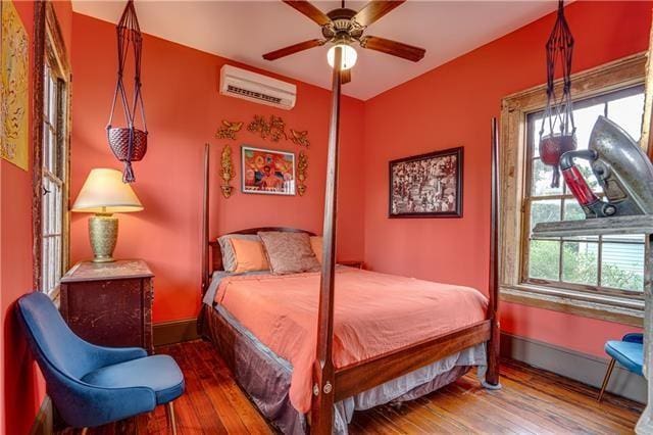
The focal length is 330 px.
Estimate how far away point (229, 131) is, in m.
3.441
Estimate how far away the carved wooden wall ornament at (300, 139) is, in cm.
392.8
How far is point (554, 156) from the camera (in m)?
2.119
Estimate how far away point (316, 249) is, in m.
3.588
